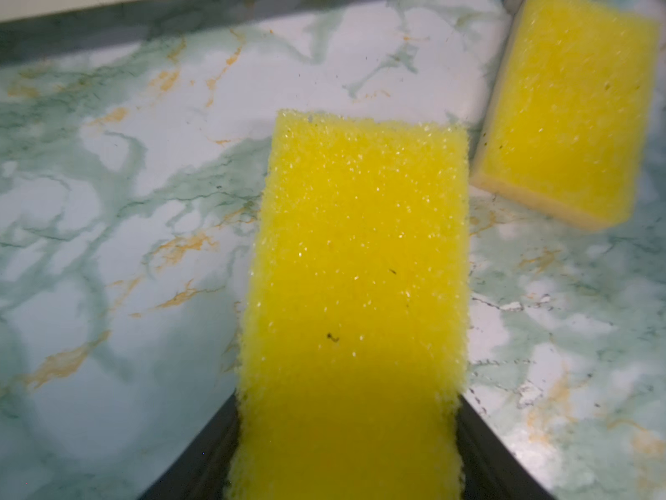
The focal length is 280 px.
Prompt: What depth does the camera see point x=122, y=103 at?
Response: The camera is 15.7 cm from point x=122, y=103.

Prompt: From the camera's point of view, which is nearer: point x=426, y=375 or point x=623, y=383?
Response: Point x=426, y=375.

Prompt: how far is point x=289, y=233 from point x=623, y=383 in real life
Response: About 16.5 cm apart.

Prompt: Distance of point x=393, y=286 from camera < 10 cm?
Response: yes

Prompt: What distance separates point x=289, y=233 from the camera?
Response: That's 8.9 cm.

Prompt: Depth to point x=242, y=445, please.
Response: Roughly 8.2 cm from the viewpoint.

Prompt: is the camera less than 20 cm away from point x=307, y=296
Response: yes

Prompt: Judging from the image, how far is point x=307, y=296 from point x=393, y=286?
Response: Roughly 2.6 cm in a straight line.

